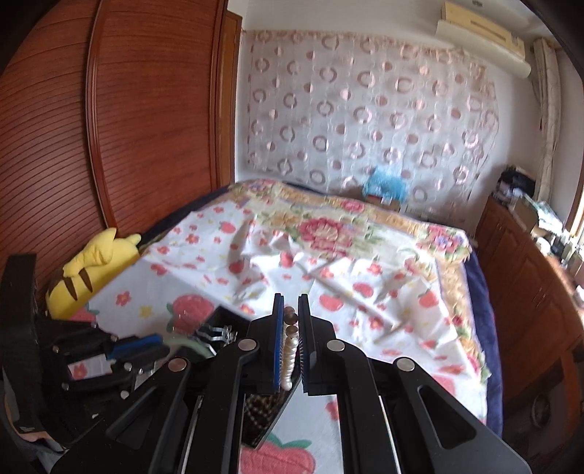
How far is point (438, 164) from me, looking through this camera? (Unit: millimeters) 1494 millimeters
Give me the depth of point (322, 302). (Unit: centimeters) 69.9 centimeters
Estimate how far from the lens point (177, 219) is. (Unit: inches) 37.2 inches
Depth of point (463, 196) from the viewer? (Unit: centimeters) 149.6 centimeters
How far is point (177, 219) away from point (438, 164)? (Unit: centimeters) 192.7 centimeters
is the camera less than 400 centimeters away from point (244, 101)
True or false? true
